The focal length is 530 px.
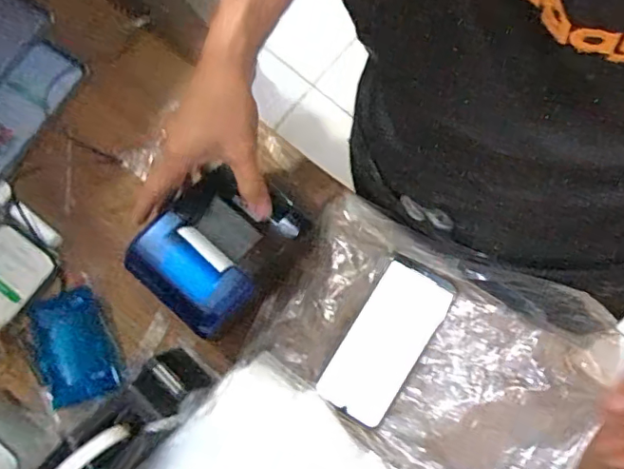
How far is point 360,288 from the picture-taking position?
549 mm

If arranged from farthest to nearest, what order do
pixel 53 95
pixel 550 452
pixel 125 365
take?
pixel 53 95 > pixel 125 365 > pixel 550 452

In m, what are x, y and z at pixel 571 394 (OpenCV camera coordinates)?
(0.255, 0.157, 0.491)

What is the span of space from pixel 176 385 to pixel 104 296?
15.0 cm

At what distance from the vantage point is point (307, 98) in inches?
55.72

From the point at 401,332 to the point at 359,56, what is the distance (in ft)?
3.396

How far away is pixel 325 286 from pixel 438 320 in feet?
0.401

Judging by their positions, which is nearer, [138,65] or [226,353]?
[226,353]

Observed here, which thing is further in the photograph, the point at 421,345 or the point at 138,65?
the point at 138,65

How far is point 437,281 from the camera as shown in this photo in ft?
1.764

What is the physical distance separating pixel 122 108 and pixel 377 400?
0.427 meters

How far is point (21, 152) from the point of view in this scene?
0.618 meters

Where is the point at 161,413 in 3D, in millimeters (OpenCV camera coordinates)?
(-138, 169, 509)

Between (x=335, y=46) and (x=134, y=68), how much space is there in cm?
86.1

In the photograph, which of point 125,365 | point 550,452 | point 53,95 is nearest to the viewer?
point 550,452

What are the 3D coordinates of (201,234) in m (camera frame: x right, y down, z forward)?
(-0.099, 0.001, 0.505)

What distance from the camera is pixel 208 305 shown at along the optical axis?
491 millimetres

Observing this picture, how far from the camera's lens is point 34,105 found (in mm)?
630

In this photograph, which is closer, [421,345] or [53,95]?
[421,345]

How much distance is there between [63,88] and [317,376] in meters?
0.422

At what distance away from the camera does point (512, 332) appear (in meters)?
0.514

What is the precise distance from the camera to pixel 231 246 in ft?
1.642

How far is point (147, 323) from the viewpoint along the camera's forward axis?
57.4 centimetres
